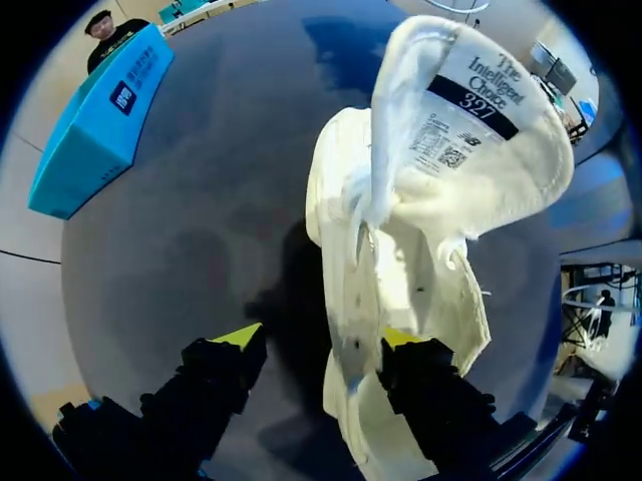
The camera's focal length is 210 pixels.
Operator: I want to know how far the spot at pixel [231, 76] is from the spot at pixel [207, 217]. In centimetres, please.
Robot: ~23.6 centimetres
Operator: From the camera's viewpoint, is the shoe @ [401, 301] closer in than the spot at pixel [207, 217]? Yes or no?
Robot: yes
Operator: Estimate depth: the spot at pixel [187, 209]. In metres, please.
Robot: ~0.196 metres
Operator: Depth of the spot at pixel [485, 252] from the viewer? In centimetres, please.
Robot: ~18.3 centimetres
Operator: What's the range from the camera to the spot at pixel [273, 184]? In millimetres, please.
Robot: ~197 millimetres
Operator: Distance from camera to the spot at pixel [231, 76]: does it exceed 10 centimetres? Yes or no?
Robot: yes
